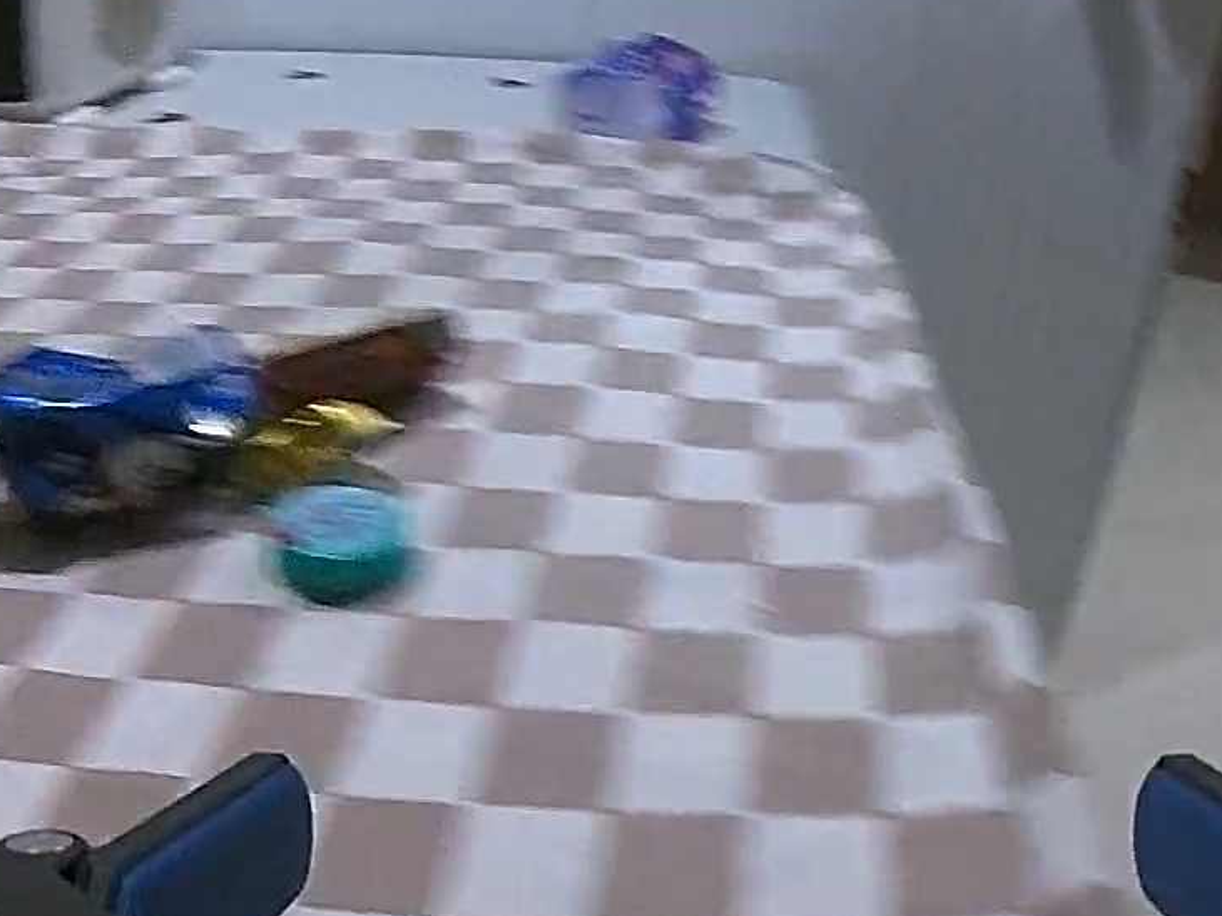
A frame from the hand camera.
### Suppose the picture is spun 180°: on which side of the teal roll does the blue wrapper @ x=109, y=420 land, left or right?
right

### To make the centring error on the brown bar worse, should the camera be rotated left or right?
right

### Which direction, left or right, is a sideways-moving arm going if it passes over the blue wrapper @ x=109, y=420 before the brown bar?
right

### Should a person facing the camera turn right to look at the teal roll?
yes

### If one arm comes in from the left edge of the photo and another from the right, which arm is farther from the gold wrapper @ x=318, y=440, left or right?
right

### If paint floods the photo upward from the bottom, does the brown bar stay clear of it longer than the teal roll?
yes

